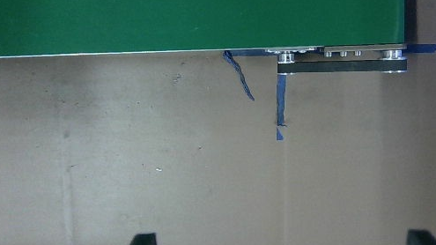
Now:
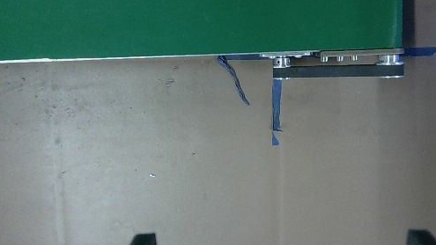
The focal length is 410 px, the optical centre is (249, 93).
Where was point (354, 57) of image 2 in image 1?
[357, 52]
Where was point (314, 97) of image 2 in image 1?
[318, 93]
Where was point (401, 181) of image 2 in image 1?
[403, 176]
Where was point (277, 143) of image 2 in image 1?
[281, 138]
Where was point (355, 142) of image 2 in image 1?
[358, 137]
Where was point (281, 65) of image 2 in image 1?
[286, 61]
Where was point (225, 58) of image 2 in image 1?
[230, 54]
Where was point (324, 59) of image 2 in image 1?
[328, 54]
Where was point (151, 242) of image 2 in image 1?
on the gripper
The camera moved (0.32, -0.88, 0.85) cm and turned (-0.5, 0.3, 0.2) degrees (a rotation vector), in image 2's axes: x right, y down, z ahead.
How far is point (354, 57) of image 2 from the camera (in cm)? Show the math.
Same point in image 1: (357, 52)
Lens distortion: small
With the camera's turn undone = (357, 52) rotated by (0.5, -0.3, -0.2) degrees = (355, 48)
Parallax in y = 48 - 57 = -9 px, too small to triangulate
Depth by eye ≈ 38.4 cm
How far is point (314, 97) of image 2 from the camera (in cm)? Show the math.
Same point in image 1: (318, 93)
Lens distortion: small
With the camera's turn undone = (318, 93) rotated by (0.5, -0.3, -0.2) degrees = (316, 89)
Parallax in y = 89 - 97 = -8 px, too small to triangulate
Depth by eye ≈ 45.6 cm
